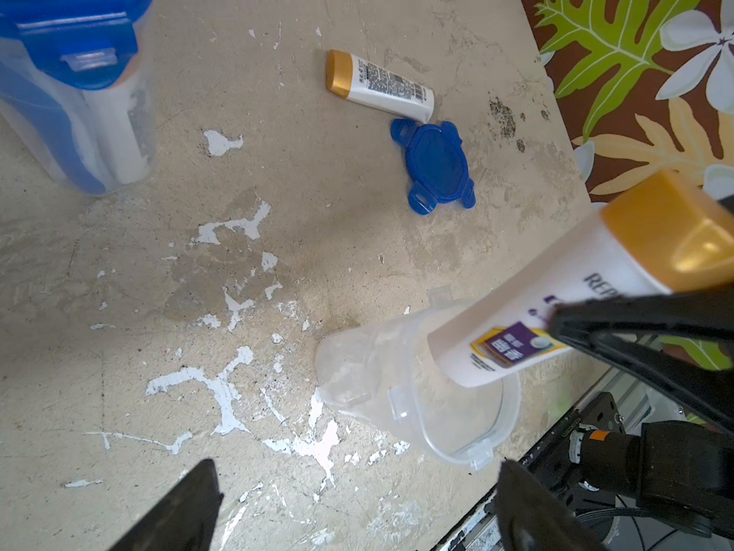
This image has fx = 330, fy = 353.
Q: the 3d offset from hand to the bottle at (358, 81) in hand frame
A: Estimate: 0.1 cm to the right, 11.4 cm up and 31.0 cm forward.
